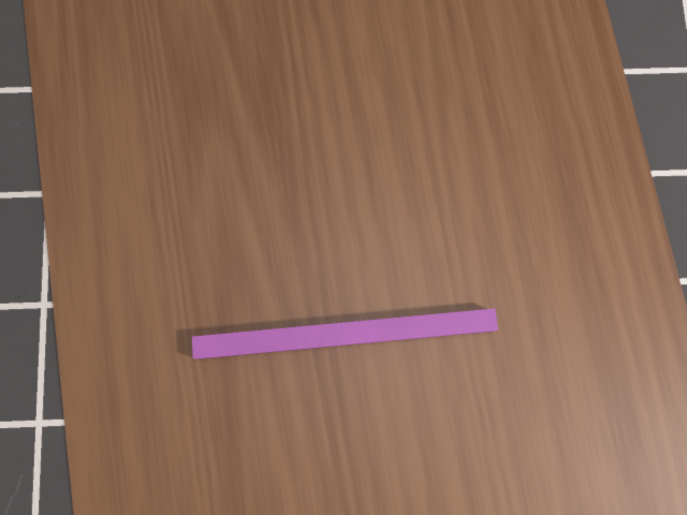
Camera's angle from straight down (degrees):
10 deg
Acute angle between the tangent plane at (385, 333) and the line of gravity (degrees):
90 deg
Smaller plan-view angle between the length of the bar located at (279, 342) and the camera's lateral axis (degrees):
5 deg
